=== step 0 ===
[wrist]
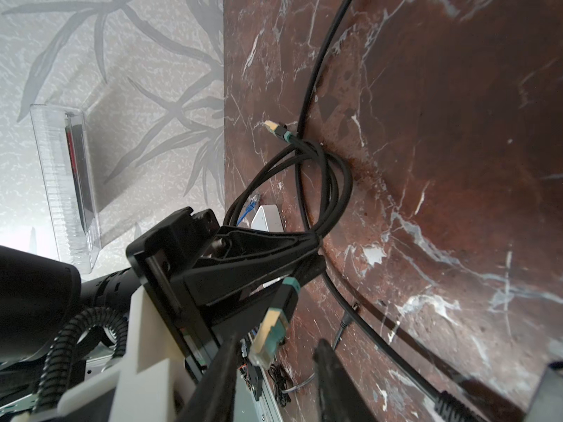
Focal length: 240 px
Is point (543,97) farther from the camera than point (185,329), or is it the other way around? point (185,329)
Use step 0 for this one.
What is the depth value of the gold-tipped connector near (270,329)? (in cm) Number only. 11.4
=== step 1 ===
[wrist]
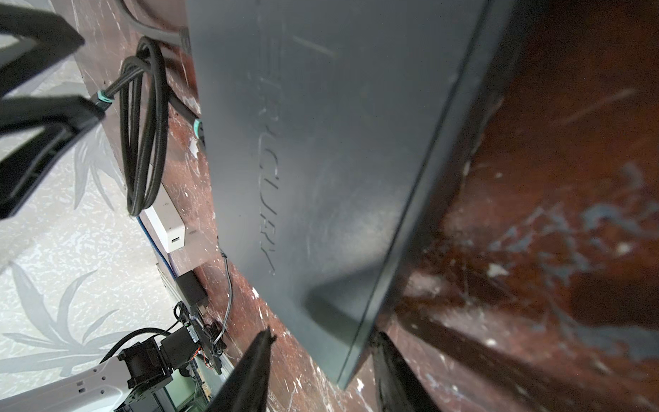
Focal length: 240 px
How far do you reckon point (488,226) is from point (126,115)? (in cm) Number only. 27.1
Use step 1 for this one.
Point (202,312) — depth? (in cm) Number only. 36.1
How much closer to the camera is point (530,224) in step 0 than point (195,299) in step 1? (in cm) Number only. 22.9
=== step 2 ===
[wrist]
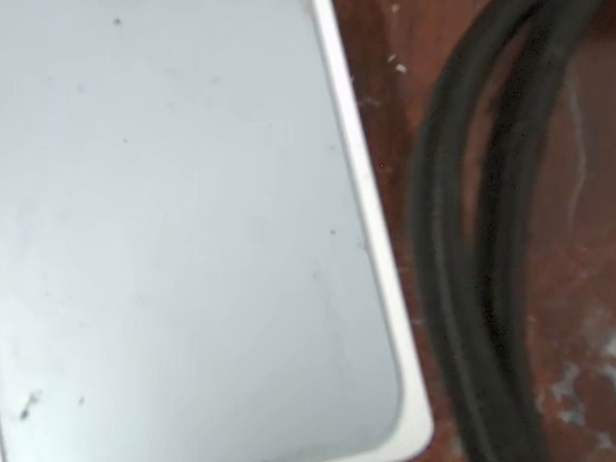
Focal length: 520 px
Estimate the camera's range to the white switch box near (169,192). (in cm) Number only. 8.4
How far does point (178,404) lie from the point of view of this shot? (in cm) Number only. 8.1
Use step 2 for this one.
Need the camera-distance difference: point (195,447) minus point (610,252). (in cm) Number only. -2.9
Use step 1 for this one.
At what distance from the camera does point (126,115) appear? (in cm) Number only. 20.2
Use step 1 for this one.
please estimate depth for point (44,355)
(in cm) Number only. 56.3
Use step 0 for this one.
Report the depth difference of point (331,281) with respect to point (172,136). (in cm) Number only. -41.9
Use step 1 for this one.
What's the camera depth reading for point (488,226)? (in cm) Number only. 6.7
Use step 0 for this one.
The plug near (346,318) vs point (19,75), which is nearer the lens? plug near (346,318)
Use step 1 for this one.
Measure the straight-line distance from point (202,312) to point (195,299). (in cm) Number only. 4.0
